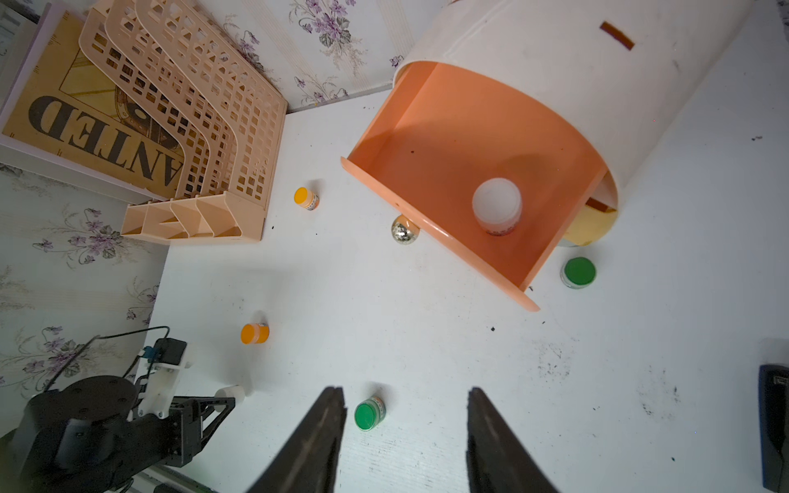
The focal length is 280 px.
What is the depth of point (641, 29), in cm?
16.7
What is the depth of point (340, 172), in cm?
53.5
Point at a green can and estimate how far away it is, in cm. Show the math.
Pixel: (371, 411)
Edges: (356, 422), (384, 404)
Size in the image = sqrt((384 - 356)**2 + (422 - 404)**2) = 33 px
True size ~ 4.3 cm
Depth = focal length * true size / size in the image = 280 * 4.3 / 33 = 36.5 cm
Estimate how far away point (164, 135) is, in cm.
56.2
